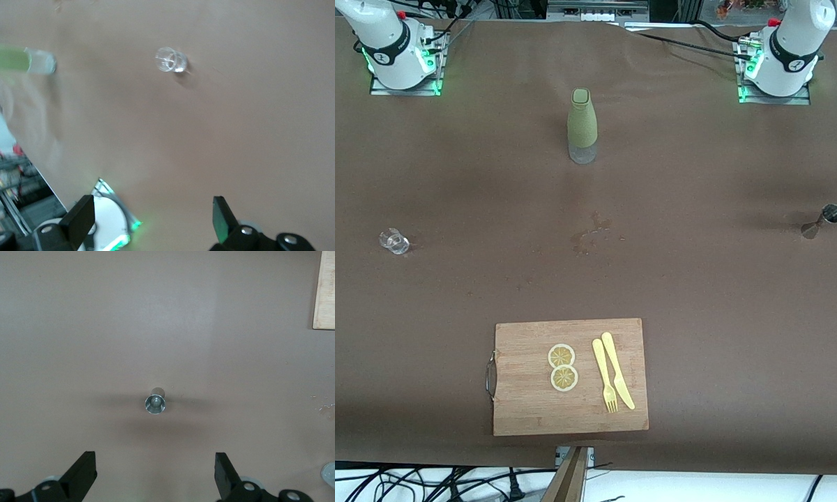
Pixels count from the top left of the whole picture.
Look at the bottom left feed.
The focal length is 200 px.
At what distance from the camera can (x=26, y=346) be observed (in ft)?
1.857

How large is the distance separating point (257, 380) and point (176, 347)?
25.7cm

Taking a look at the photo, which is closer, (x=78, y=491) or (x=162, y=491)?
(x=78, y=491)

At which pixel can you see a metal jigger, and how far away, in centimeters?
(155,401), 49.4 centimeters

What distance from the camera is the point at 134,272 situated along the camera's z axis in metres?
0.539

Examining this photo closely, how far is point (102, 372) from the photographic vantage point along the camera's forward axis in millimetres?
581

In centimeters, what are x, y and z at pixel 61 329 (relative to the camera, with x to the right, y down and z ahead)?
(-30.1, -13.8, 56.0)

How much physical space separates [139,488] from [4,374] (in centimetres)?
52.8

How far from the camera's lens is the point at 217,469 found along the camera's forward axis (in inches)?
5.59

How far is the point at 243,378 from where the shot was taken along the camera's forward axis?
591 mm

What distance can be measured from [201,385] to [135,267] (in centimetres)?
36.7

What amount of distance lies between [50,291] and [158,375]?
0.372 meters

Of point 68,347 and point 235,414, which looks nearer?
point 68,347

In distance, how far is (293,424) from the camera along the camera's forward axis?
24.23 inches

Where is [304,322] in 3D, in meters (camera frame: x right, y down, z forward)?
(0.379, -0.159, 0.566)

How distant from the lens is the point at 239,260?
0.538 metres

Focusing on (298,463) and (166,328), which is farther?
(298,463)

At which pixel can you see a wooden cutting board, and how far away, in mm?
(324, 293), 542 mm

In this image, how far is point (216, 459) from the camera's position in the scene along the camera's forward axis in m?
0.179
